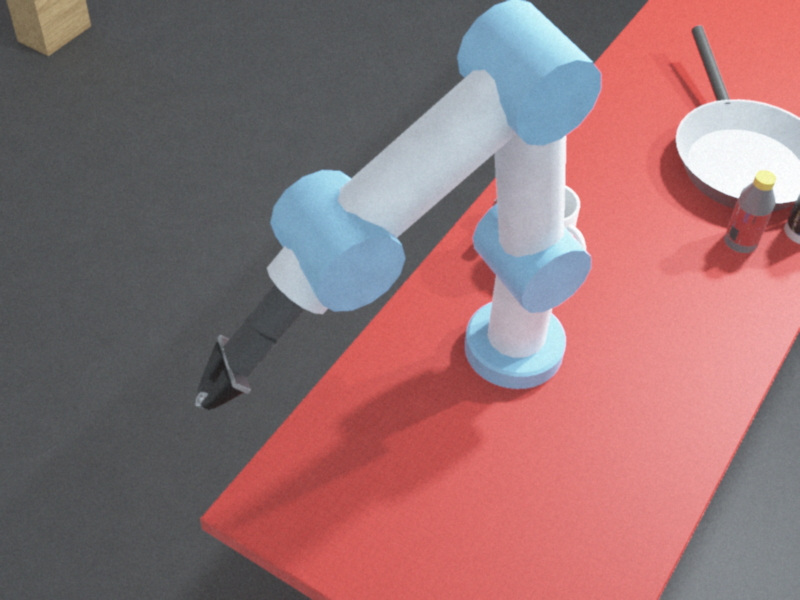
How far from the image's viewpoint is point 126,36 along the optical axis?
3.088 m

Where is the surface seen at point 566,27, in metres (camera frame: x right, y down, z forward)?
(0.479, -0.784, 3.186)

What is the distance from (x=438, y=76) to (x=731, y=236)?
152.0 cm

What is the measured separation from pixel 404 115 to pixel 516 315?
5.236 ft

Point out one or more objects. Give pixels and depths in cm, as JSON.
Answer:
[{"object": "bottle", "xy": [752, 213], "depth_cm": 159.1}]

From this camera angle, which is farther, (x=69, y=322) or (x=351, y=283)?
(x=69, y=322)

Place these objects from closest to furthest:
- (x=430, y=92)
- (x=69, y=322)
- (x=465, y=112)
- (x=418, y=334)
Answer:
(x=465, y=112), (x=418, y=334), (x=69, y=322), (x=430, y=92)

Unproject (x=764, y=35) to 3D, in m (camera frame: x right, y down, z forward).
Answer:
(0.661, -0.480, 2.007)

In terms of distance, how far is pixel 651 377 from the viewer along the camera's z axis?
1.495 meters

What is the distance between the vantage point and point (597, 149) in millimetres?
1791

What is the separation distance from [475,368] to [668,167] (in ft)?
1.738

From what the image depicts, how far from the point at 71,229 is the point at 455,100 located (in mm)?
1708

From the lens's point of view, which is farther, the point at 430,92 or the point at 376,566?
the point at 430,92

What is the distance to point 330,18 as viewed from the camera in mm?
3175

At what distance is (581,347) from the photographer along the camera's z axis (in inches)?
60.03

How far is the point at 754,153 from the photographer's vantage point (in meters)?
1.792

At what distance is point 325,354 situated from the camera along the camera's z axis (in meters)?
2.389

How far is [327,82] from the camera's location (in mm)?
2987
